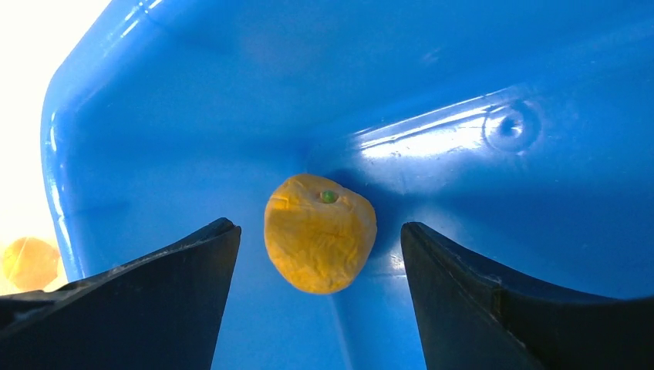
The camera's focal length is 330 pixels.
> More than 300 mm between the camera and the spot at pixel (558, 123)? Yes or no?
no
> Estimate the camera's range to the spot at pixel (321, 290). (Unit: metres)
The spot at pixel (321, 290) sits about 0.164 m away.
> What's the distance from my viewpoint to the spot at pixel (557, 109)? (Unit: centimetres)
About 13.5 cm.
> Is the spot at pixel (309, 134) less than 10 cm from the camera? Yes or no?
no
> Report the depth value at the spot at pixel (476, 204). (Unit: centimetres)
Looks like 15.8 cm.
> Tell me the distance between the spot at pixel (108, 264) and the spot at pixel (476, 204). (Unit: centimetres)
The distance is about 16.4 cm.
